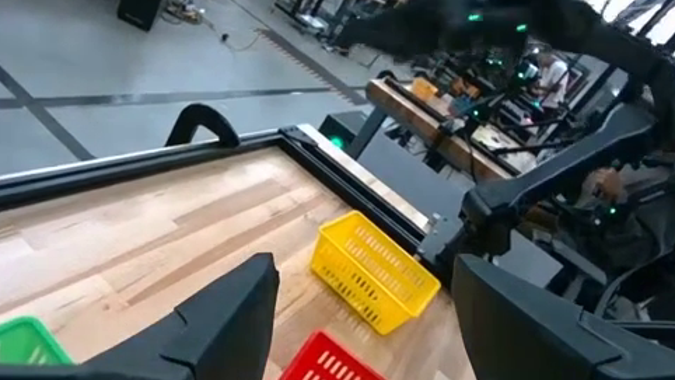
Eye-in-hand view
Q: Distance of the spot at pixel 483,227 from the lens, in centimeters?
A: 68.0 centimeters
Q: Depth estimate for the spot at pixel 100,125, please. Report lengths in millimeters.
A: 2088 millimeters
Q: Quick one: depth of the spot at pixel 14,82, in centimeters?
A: 199.2 centimeters
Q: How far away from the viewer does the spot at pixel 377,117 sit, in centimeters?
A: 183.6 centimeters
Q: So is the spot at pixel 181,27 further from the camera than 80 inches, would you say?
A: Yes
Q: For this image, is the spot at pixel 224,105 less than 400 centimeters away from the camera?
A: Yes
